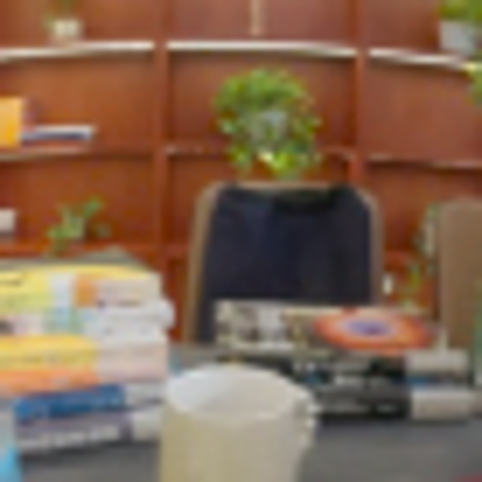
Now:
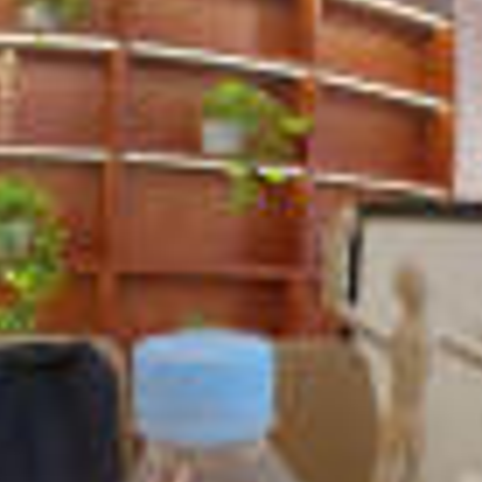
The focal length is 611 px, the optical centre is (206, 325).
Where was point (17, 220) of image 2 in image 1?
[273, 107]
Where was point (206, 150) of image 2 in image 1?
[444, 48]
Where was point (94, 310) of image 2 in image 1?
hidden
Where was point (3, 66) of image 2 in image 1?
out of view
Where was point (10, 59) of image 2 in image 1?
out of view
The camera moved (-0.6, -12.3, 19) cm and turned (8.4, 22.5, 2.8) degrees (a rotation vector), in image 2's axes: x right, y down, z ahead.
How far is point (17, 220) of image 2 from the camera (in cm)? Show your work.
In image 1: (273, 107)
Lens distortion: too large to triangulate
Depth by eye ≈ 212.0 cm
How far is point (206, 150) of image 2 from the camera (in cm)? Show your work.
In image 1: (444, 48)
Lens distortion: too large to triangulate
Depth by eye ≈ 236.7 cm
